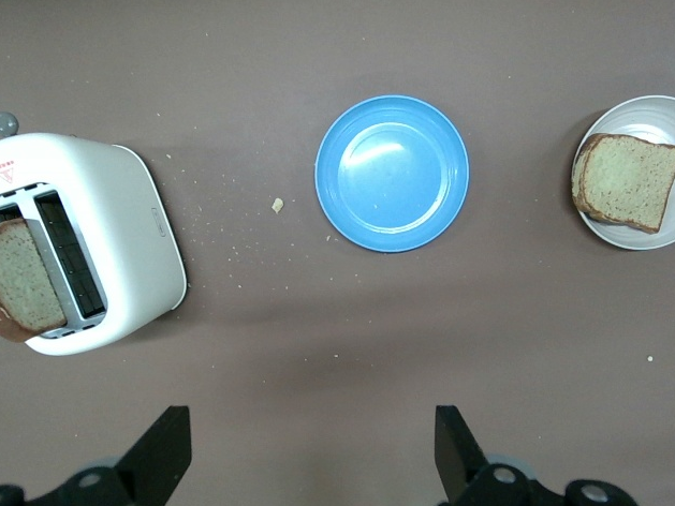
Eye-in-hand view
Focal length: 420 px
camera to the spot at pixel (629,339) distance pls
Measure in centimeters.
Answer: 58.4 cm
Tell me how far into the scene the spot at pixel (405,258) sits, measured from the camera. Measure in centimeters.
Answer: 57.0 cm
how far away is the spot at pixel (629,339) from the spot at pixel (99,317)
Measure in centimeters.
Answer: 68.1 cm
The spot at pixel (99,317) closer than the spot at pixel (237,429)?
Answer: yes
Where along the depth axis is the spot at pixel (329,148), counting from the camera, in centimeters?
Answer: 53.3 cm
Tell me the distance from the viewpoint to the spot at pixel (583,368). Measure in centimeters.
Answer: 59.0 cm
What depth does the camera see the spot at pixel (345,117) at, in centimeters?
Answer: 52.5 cm
